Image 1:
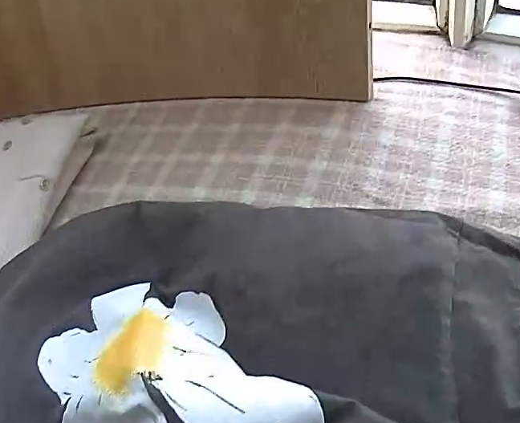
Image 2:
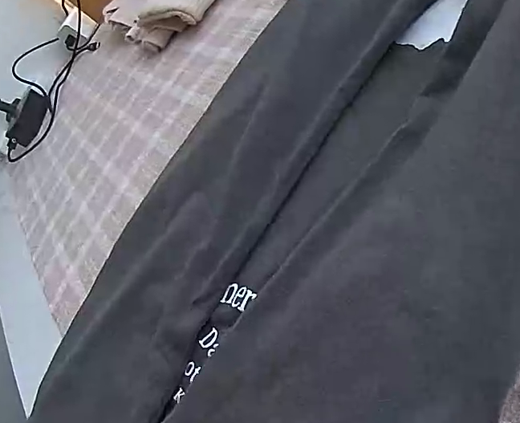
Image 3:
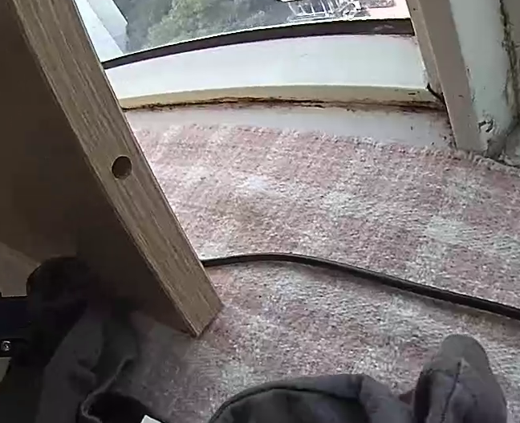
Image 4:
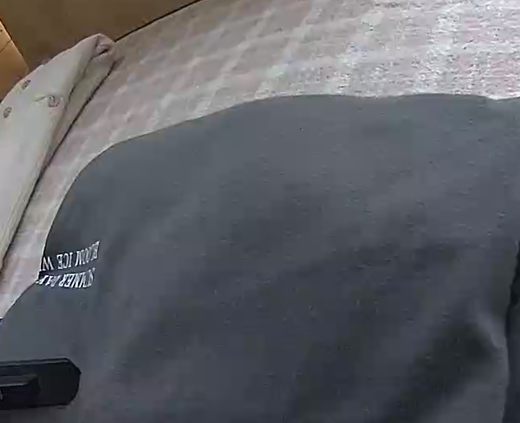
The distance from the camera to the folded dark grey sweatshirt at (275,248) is 5.5 inches.
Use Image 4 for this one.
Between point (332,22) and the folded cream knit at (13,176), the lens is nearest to point (332,22).
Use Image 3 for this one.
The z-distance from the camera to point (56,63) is 5.3 inches.
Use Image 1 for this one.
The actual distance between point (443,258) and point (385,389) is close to 3.4 inches.
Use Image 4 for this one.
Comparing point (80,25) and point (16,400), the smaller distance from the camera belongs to point (16,400).
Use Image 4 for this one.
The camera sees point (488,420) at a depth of 3.5 inches.
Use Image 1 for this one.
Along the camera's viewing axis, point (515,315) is 9.5 inches out.
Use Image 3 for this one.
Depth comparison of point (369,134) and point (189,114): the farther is point (189,114).
